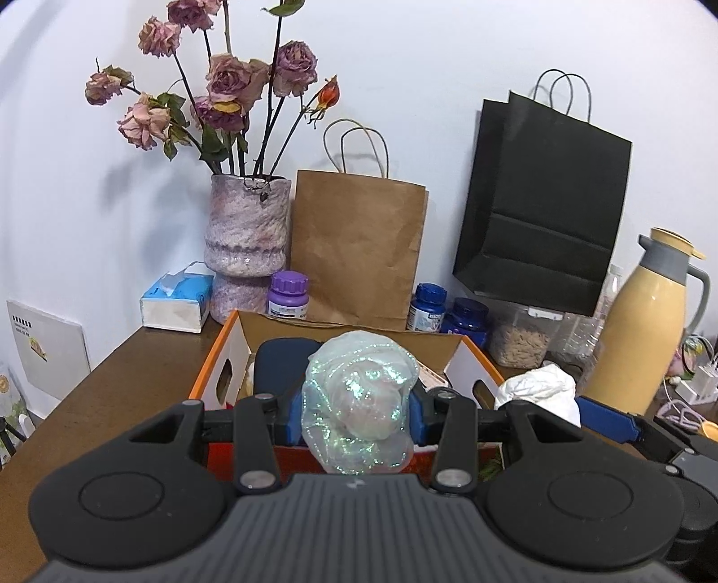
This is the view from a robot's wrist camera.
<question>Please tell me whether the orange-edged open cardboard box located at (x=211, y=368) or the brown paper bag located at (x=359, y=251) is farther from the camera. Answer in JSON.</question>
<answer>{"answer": "brown paper bag"}</answer>
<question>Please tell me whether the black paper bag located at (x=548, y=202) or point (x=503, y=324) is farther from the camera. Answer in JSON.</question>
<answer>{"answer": "point (x=503, y=324)"}</answer>
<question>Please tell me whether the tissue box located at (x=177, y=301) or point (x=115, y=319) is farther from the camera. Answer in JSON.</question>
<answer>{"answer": "point (x=115, y=319)"}</answer>
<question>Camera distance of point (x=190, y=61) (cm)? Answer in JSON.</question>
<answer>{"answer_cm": 45.0}</answer>
